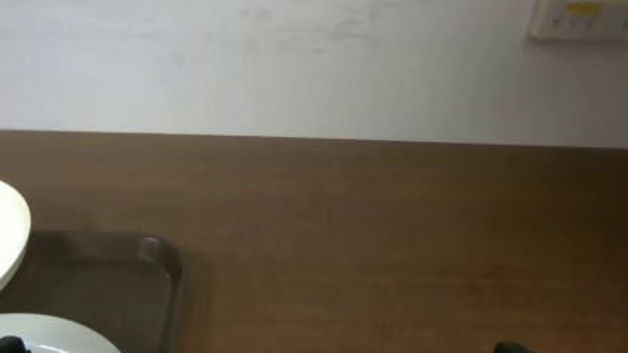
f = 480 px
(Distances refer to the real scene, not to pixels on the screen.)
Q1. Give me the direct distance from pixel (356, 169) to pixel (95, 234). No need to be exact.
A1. about 299 mm

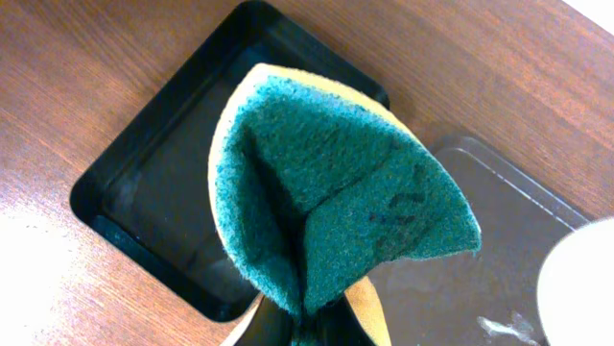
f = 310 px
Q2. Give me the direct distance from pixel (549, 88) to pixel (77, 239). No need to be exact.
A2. about 559 mm

